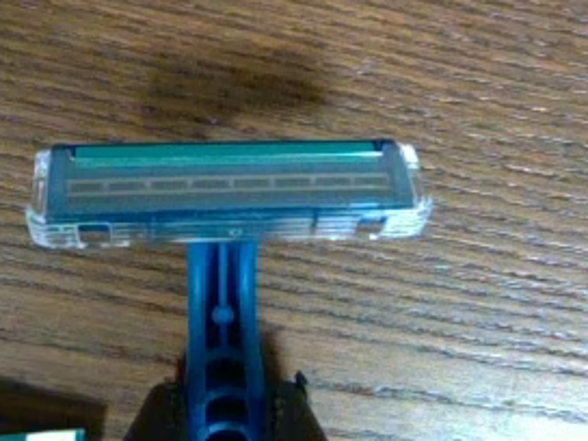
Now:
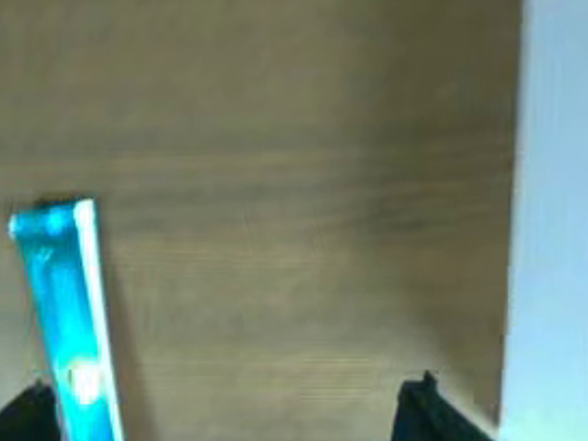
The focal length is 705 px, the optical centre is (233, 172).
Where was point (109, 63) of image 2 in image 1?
[216, 2]
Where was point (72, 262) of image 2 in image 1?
out of view
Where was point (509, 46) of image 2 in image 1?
out of view
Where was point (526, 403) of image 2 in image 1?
out of view
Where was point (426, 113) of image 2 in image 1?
out of view
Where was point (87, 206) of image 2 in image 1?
[56, 433]
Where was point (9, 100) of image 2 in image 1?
out of view
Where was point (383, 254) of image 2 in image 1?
out of view
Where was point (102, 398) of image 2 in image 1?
out of view
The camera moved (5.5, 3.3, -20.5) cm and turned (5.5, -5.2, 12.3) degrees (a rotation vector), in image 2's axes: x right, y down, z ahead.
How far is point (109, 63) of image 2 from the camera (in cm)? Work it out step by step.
Same point in image 1: (216, 2)
Lens distortion: small
Corrected for the turn = (216, 2) rotated by (-5.5, 5.2, -12.3) degrees = (251, 72)
Disparity in x = 251 − 109 = 142 px
Pixels from centre = 251 − 233 = 18 px
Depth = (focal length × move right − pixels from centre × move ahead) / disparity = (705 × 5.5 − 18 × (-20.5)) / 142 = (3877.5 − (-369)) / 142 = 4246.5 / 142 = 29.9 cm
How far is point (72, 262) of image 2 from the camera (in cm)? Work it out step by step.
Same point in image 1: out of view, so can't triangulate
Estimated depth ≈ 29.1 cm
